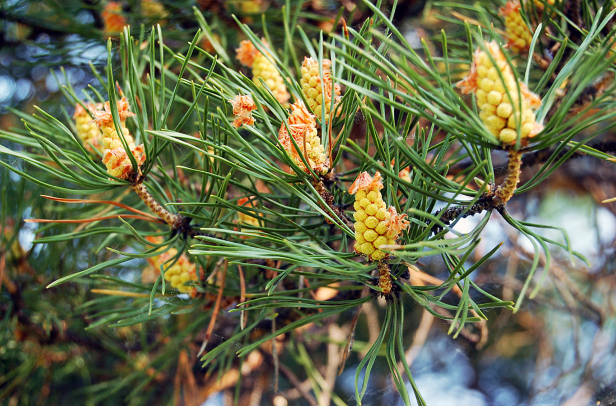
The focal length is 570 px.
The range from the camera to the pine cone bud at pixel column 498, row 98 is 6.7 in.
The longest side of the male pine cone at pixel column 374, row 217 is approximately 1.2 in.
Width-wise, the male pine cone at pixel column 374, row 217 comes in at 0.7 in.
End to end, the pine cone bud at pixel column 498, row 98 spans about 1.2 in.
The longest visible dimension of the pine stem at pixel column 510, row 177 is 0.7 in.
